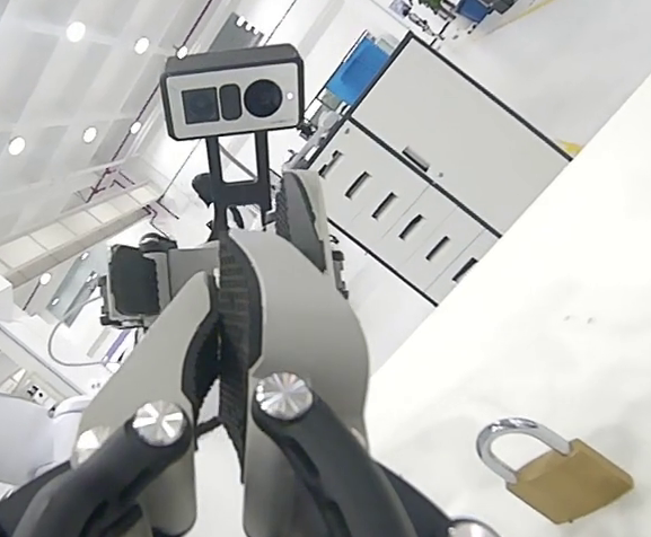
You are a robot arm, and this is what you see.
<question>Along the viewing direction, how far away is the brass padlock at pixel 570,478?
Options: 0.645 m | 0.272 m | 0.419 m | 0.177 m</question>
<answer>0.272 m</answer>
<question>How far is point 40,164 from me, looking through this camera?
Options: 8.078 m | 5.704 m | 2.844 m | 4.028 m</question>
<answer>5.704 m</answer>
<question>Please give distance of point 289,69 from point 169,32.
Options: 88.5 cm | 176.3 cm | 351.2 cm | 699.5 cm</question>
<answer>699.5 cm</answer>
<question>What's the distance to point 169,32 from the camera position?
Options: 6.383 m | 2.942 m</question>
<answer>6.383 m</answer>
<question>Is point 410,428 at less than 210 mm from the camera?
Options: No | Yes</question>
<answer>No</answer>
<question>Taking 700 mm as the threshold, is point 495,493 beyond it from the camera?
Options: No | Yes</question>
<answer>No</answer>
